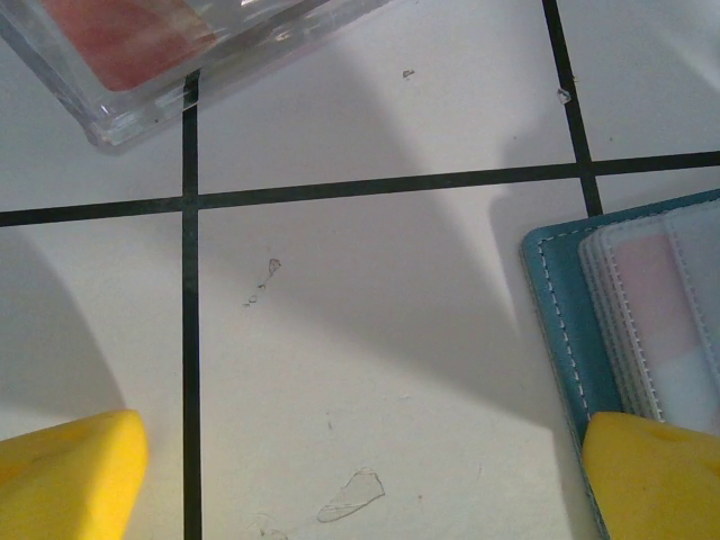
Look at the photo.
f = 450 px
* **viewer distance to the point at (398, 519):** 4 inches
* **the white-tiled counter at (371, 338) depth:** 4 inches
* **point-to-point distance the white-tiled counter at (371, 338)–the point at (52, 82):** 4 inches
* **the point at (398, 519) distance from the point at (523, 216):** 3 inches
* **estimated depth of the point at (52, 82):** 4 inches
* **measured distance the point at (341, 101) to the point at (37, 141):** 3 inches
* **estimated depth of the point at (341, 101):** 5 inches
